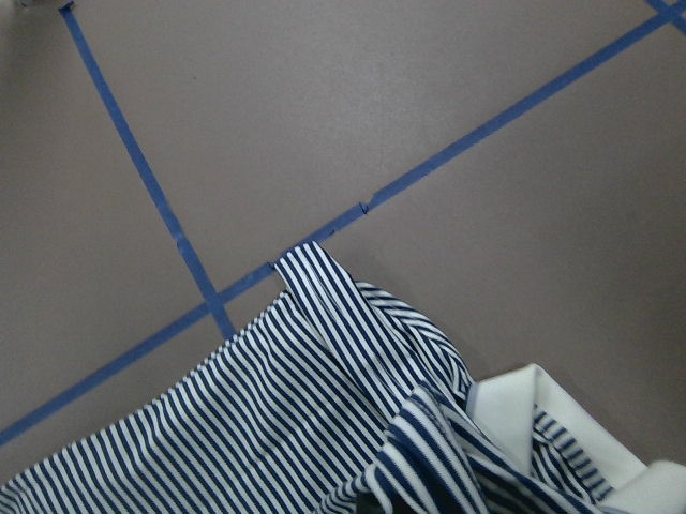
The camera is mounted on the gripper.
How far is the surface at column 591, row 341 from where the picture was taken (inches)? Depth: 11.9 in.
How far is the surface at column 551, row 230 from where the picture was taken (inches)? Depth: 12.9 in.
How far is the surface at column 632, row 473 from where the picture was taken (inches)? Depth: 10.5 in.
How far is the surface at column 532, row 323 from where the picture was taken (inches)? Depth: 12.2 in.
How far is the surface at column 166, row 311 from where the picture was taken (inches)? Depth: 14.0 in.
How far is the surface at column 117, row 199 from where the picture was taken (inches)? Depth: 15.6 in.
